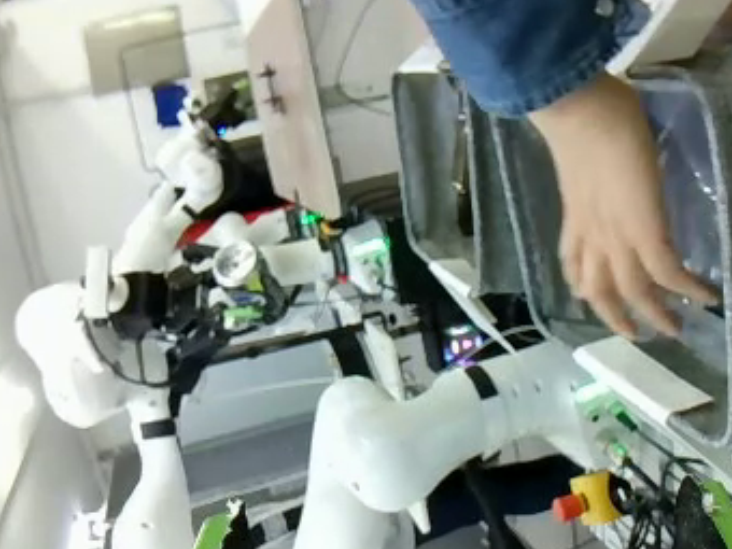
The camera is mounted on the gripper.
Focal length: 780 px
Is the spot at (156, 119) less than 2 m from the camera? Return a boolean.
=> false
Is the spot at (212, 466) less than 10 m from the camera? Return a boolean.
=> true
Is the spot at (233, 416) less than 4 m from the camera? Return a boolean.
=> false
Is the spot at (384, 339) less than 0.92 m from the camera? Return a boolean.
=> false
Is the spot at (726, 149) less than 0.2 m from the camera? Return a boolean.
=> false
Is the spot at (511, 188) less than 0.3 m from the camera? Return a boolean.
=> false
